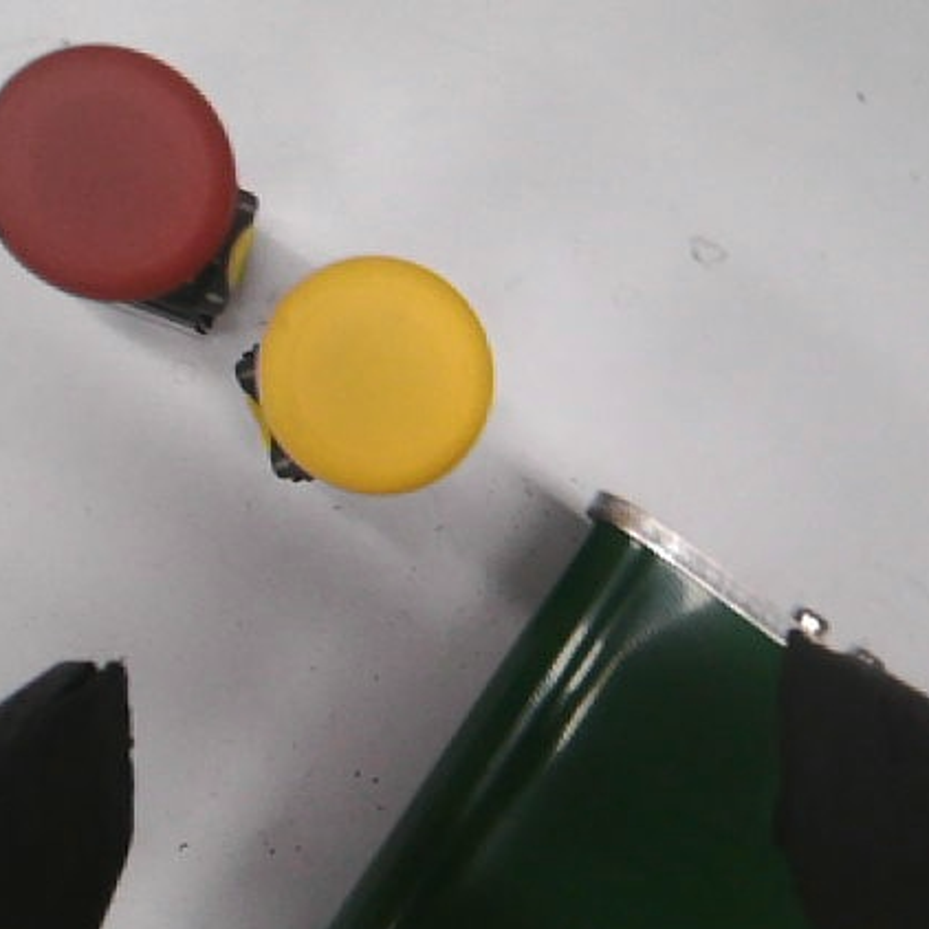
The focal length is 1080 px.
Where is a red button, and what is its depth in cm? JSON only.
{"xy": [106, 166], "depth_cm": 16.6}
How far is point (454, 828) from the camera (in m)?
0.186
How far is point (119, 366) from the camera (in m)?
0.239
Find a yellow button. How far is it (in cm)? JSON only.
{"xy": [375, 384], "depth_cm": 17.4}
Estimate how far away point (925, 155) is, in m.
0.274
